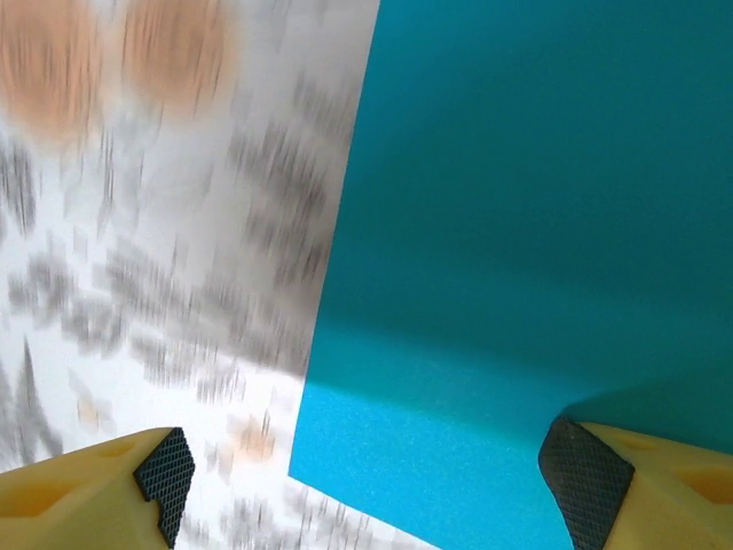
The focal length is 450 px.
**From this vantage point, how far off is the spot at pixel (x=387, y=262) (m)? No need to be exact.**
0.09 m

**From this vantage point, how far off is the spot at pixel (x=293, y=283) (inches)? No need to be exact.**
4 in

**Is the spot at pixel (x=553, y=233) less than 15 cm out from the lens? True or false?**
true

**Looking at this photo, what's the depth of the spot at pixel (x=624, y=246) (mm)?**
75 mm

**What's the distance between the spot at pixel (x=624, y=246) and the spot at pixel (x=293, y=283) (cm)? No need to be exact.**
7 cm

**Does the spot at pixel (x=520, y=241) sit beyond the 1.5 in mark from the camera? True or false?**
true

